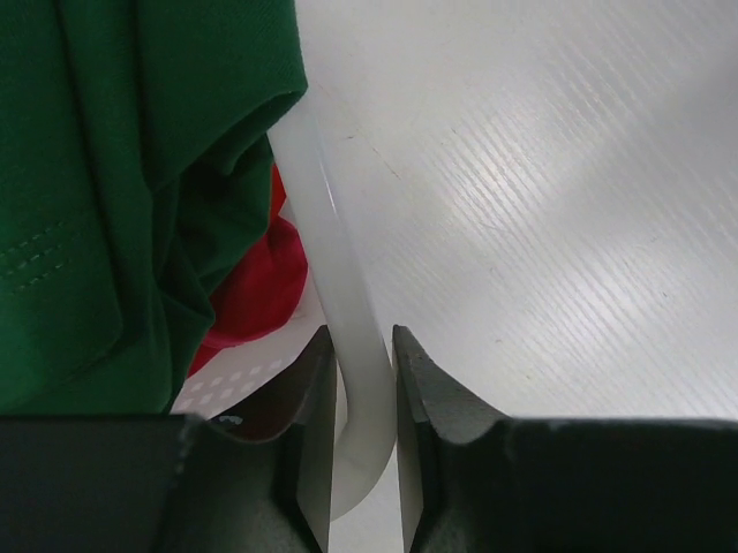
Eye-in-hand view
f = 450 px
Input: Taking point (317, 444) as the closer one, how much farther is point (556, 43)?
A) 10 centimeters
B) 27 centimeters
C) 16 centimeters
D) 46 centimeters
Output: A
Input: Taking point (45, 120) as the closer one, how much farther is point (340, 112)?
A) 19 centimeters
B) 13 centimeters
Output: B
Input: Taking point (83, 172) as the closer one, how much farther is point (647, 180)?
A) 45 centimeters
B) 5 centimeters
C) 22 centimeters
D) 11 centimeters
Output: D
